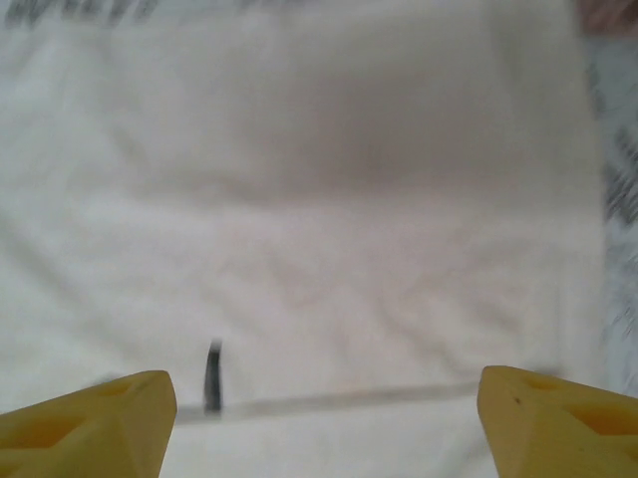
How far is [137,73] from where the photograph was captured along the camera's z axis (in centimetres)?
24.9

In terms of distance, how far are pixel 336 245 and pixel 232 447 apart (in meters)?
0.129

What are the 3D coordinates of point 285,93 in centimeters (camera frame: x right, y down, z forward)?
(-2.2, -8.8, 23.6)

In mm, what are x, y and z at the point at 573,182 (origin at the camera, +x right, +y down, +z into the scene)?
(138, -31, 211)

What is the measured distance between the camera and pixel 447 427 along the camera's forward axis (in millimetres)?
206

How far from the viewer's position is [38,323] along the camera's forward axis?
242 mm

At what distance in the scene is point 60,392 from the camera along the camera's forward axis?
0.235 metres

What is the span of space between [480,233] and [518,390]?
15.0 centimetres

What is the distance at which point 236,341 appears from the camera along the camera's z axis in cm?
22.5

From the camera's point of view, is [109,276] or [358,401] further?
[109,276]

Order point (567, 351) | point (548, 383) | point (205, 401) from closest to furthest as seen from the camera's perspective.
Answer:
point (548, 383), point (567, 351), point (205, 401)

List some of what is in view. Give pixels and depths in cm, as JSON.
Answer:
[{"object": "cream shirt", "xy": [319, 200], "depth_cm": 22.7}]

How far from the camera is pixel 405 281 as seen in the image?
0.712 feet

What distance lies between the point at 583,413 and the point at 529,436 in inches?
0.41

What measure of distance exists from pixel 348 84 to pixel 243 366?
0.177 metres

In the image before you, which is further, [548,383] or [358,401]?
[358,401]

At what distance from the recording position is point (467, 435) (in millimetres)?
205

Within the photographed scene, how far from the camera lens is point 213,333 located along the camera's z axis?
0.746 ft
